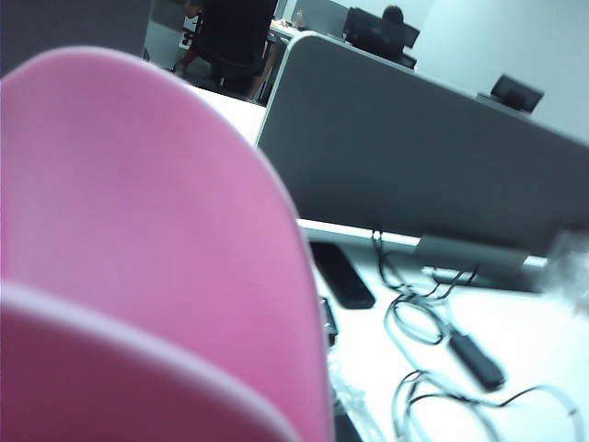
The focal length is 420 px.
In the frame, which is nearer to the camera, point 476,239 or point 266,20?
point 476,239

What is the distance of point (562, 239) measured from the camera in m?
1.09

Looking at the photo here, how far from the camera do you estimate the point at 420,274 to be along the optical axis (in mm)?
868

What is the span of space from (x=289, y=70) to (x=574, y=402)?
729mm

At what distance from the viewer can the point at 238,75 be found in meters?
3.04

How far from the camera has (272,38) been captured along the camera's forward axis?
3.30 metres

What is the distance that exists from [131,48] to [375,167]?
45.8 centimetres

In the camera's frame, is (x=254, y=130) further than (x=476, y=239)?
Yes

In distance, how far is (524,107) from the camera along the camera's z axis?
2.63 meters

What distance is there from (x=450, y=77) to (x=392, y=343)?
352.5 centimetres

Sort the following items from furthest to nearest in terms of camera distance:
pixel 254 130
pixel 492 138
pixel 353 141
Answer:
pixel 254 130
pixel 492 138
pixel 353 141

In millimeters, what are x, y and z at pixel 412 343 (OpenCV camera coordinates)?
(180, 198, 669)

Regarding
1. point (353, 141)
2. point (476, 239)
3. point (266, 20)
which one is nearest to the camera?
point (353, 141)

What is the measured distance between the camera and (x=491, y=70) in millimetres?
3258

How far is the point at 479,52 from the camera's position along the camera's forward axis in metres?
3.39

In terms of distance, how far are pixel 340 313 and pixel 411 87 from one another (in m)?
0.40

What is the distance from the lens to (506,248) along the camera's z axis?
3.408 ft

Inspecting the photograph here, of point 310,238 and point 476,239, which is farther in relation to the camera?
point 476,239

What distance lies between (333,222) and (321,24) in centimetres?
356.2

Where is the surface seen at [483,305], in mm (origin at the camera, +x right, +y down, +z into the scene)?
(382, 178, 873)

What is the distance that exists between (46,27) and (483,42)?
3.58 m

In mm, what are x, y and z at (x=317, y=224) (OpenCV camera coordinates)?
(38, 10, 878)

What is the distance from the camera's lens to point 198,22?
9.488ft
